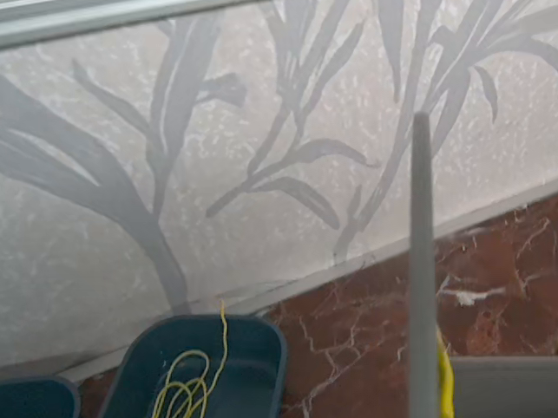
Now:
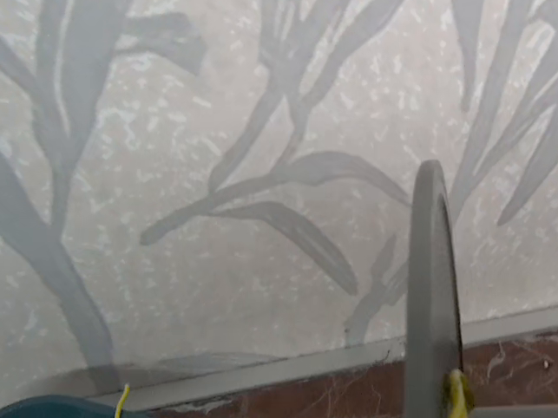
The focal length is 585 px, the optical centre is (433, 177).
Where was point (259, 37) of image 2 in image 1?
[276, 79]
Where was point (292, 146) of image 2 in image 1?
[296, 140]
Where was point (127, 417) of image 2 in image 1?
[230, 318]
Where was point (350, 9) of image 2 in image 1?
[327, 55]
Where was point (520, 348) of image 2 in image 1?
[446, 242]
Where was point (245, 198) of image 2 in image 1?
[269, 177]
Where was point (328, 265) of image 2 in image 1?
[320, 212]
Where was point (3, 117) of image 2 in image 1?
[129, 151]
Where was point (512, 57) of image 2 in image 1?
[420, 66]
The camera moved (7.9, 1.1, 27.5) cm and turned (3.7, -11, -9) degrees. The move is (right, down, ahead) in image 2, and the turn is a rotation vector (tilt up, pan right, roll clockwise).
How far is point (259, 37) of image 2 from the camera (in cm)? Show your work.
Match in image 1: (276, 79)
Lens distortion: small, but non-square pixels can throw off triangulation
Depth ≈ 36.7 cm
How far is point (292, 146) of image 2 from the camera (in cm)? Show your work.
Match in image 1: (296, 140)
Lens distortion: small
Without the rotation = (296, 140) rotated by (-3.7, 11, 9) degrees = (415, 167)
Disparity in x = 415 - 292 = 123 px
Pixels from centre = 415 - 433 = -18 px
Depth = (focal length * move right - pixels from centre * move ahead) / disparity = (585 * 7.9 - (-18) * 27.5) / 123 = (4621.5 - (-495)) / 123 = 5116.5 / 123 = 41.6 cm
